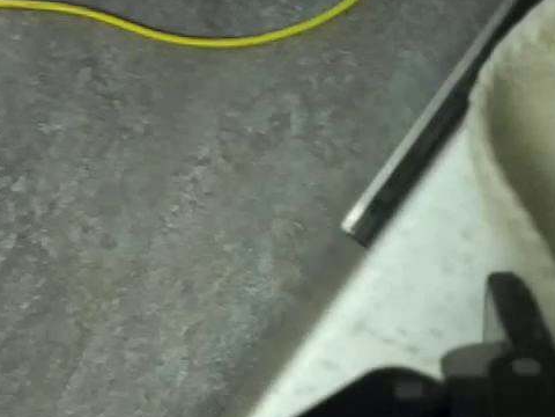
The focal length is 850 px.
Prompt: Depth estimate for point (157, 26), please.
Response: The depth is 43.0 in.

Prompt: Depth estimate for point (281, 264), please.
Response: The depth is 43.7 in.

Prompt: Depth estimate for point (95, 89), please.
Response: The depth is 44.4 in.

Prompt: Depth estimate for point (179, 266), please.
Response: The depth is 45.1 in.

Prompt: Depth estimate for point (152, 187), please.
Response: The depth is 44.6 in.

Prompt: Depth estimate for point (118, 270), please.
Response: The depth is 46.0 in.

